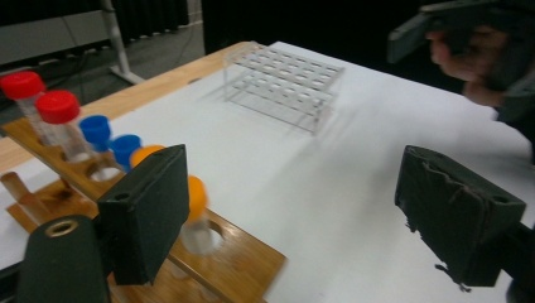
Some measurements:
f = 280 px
Query: The blue cap near column 94, row 124 — real length (inches)? Answer in JSON.
Result: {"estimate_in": 0.9}
Query: I'd like to know the distance between the wooden test tube rack near column 236, row 272 and the red cap near column 56, row 104. Report lengths in inches. Answer in JSON.
Result: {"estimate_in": 5.7}
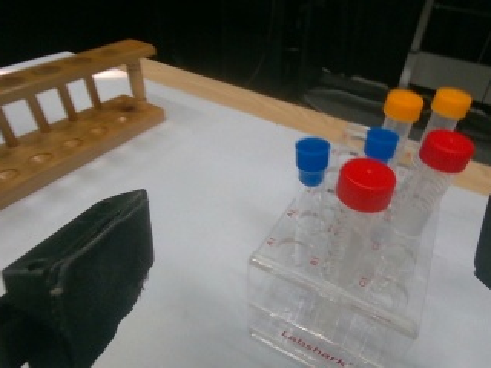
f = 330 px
Query: I'd like to know the distance between the red cap near column 365, row 180 and the wooden rack near column 2, row 172. Report lengths in inches. Answer in JSON.
Result: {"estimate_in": 12.2}
